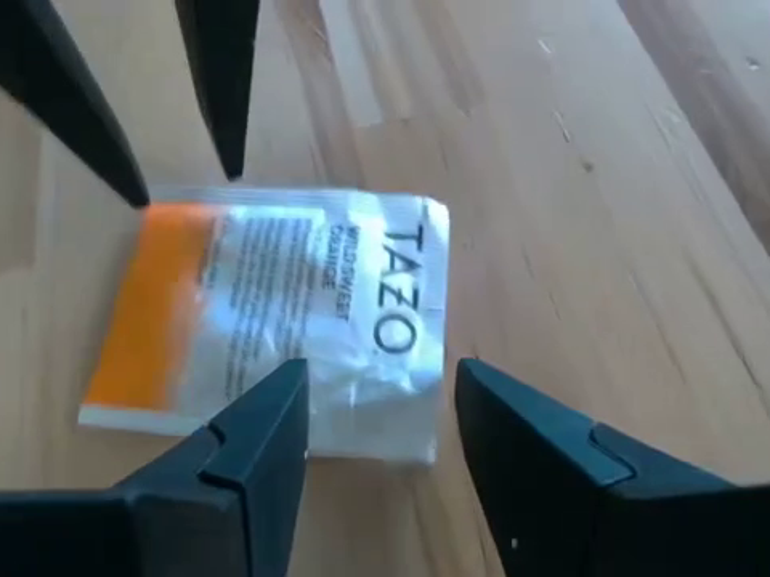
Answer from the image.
Q: How far is the packet at column 276, row 274 from the end effector fingertips? Give it in centimetres.
A: 3.9
